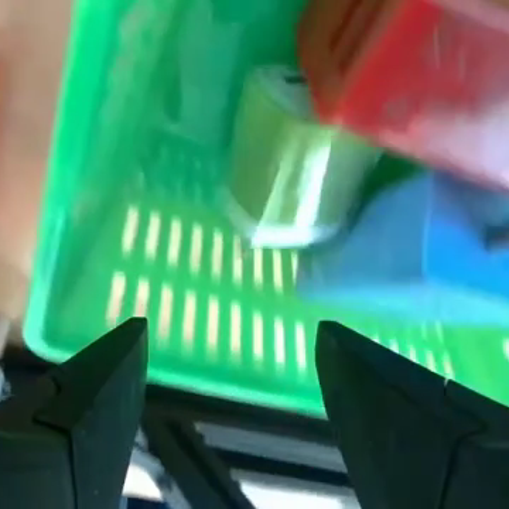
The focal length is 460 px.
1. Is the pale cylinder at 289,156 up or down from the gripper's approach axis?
Up
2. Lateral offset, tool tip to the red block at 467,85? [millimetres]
Right by 33 millimetres
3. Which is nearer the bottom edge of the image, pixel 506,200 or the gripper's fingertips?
The gripper's fingertips
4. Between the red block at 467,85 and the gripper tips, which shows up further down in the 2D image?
The gripper tips
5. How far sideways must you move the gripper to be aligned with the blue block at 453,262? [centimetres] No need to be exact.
Right by 5 centimetres
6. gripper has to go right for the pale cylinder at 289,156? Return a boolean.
True
